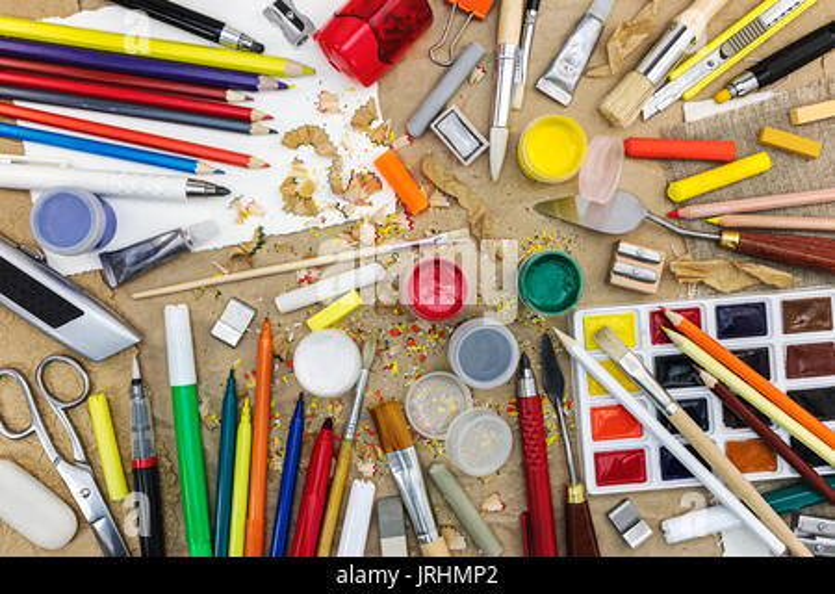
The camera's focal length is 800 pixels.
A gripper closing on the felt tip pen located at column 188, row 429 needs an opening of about 11 millimeters.
